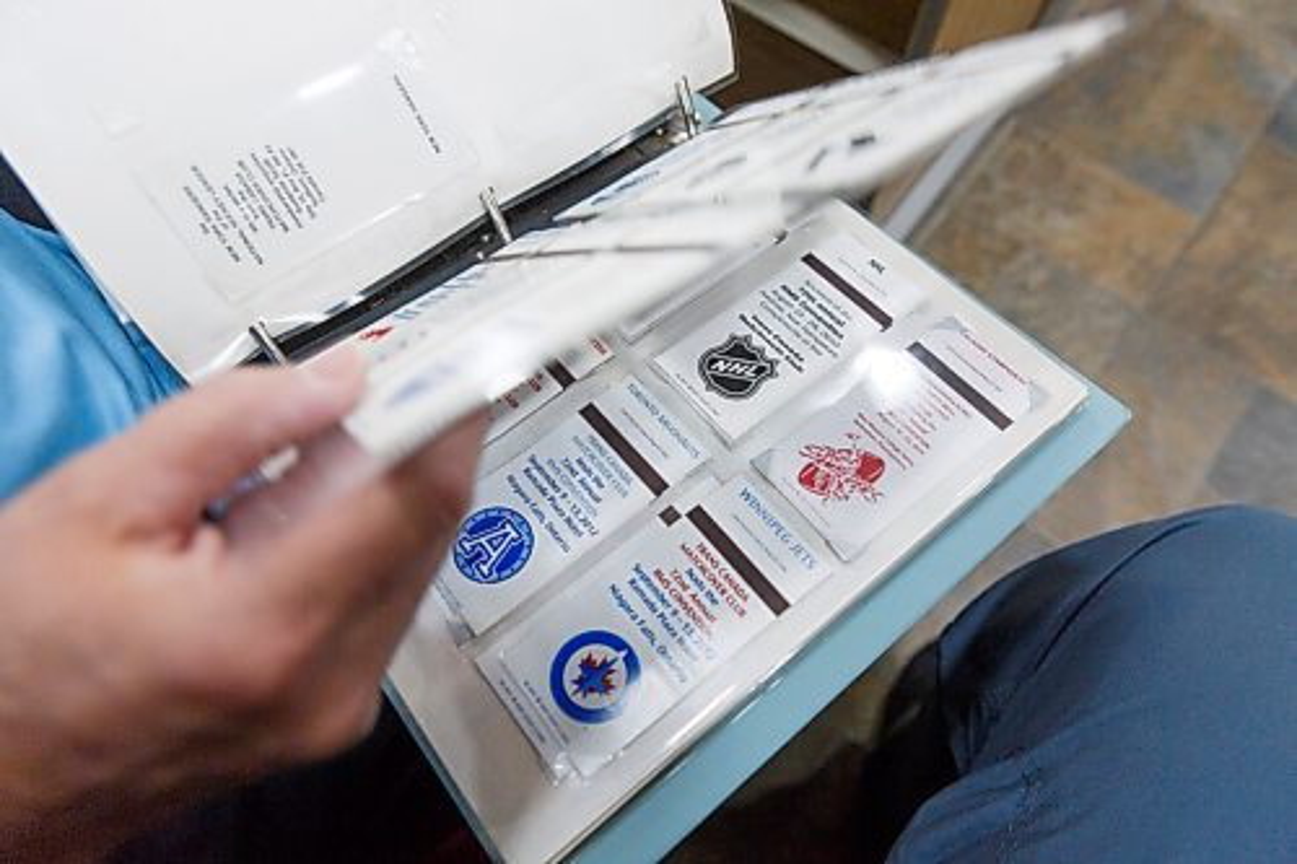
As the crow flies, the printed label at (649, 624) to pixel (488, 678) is 5cm.
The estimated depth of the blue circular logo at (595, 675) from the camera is 39cm.
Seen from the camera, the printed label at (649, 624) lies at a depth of 39cm.
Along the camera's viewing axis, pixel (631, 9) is 42cm out.
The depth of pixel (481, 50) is 40cm.
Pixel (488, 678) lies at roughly 39cm from the camera.
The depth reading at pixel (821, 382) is 44cm.
